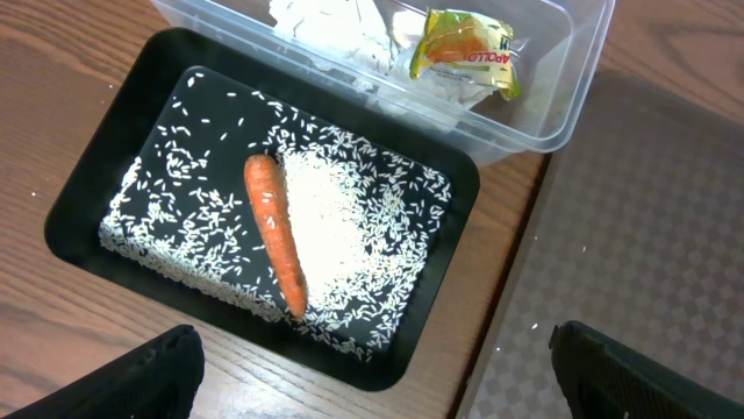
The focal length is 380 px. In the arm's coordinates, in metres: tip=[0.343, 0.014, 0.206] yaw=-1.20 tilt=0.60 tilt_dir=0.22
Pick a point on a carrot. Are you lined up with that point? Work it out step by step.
Carrot: at (262, 174)
Spot straight below the gripper: (346, 287)
Gap right in the image ≈ -0.065 m
Gap up in the image ≈ 0.086 m
Image right, in the arm's axes = (cos(yaw), sin(yaw)) = (cos(-1.20), sin(-1.20)) = (0.362, -0.932)
Image up, in the arm's axes = (-sin(yaw), cos(yaw)) = (0.932, 0.362)
Move = gap right × image right + gap up × image up = -0.065 × (0.362, -0.932) + 0.086 × (0.932, 0.362) = (0.057, 0.092) m
Goal = tip + move = (0.343, 0.014) + (0.057, 0.092) = (0.400, 0.106) m
Distance to move = √(0.057² + 0.092²) = 0.108 m
Lined up (within 0.02 m)? 0.108 ≥ 0.02, so no
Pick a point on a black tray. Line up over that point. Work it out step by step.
Black tray: at (177, 50)
Spot straight below the gripper: (346, 287)
Gap right in the image ≈ -0.138 m
Gap up in the image ≈ 0.186 m
Image right, in the arm's axes = (cos(yaw), sin(yaw)) = (cos(-1.20), sin(-1.20)) = (0.362, -0.932)
Image up, in the arm's axes = (-sin(yaw), cos(yaw)) = (0.932, 0.362)
Move = gap right × image right + gap up × image up = -0.138 × (0.362, -0.932) + 0.186 × (0.932, 0.362) = (0.123, 0.196) m
Goal = tip + move = (0.343, 0.014) + (0.123, 0.196) = (0.466, 0.210) m
Distance to move = √(0.123² + 0.196²) = 0.231 m
Lined up already (within 0.02 m)? 0.231 ≥ 0.02, so no
